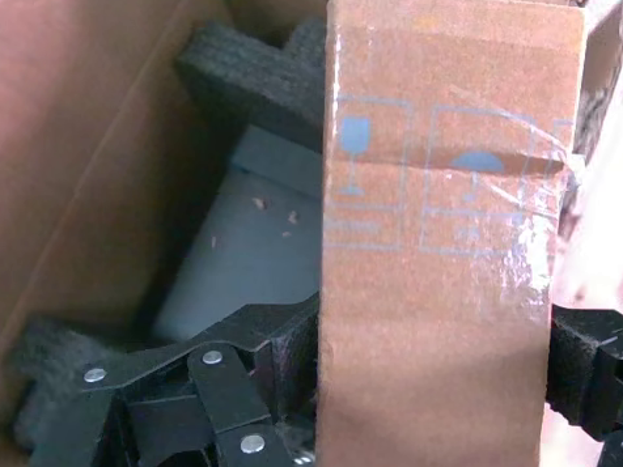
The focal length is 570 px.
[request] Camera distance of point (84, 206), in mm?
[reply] 444 mm
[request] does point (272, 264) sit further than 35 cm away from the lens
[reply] Yep
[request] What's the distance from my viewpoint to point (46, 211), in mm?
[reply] 405 mm
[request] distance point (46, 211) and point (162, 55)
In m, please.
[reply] 0.149 m
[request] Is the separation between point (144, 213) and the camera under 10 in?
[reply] Nope
